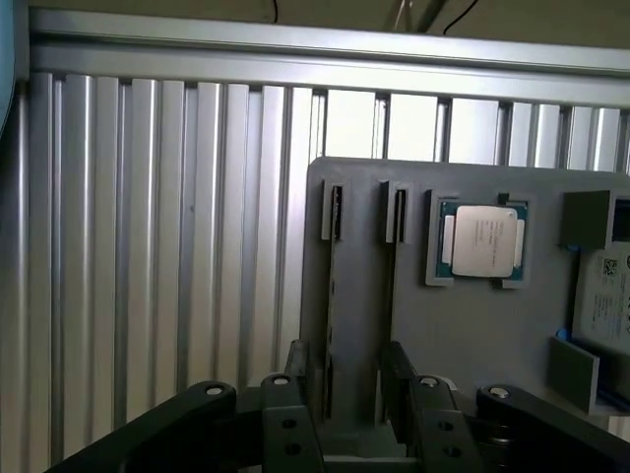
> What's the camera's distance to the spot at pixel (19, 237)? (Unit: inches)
9.5
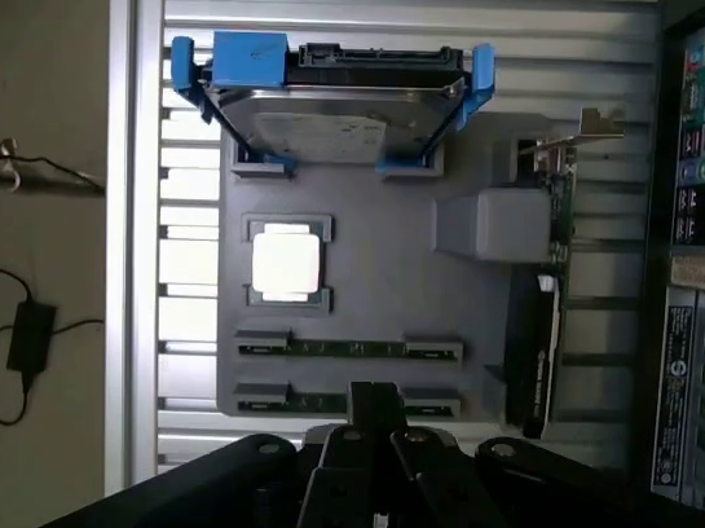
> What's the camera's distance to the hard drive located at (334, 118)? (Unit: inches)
8.5
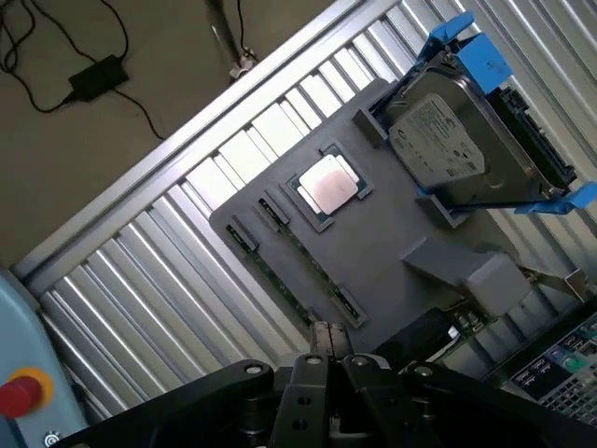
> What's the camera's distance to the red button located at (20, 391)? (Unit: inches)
11.2
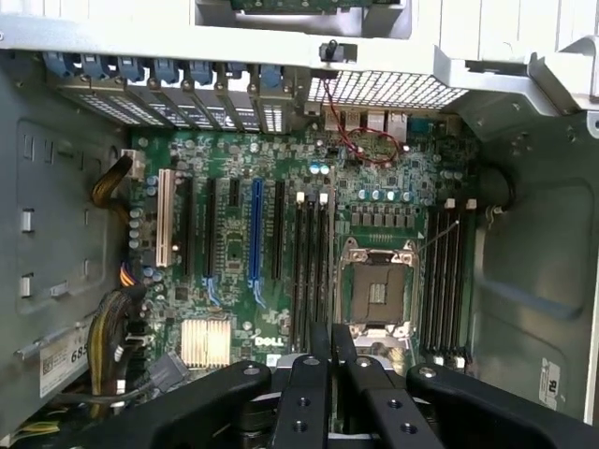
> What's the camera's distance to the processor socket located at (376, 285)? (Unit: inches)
13.8
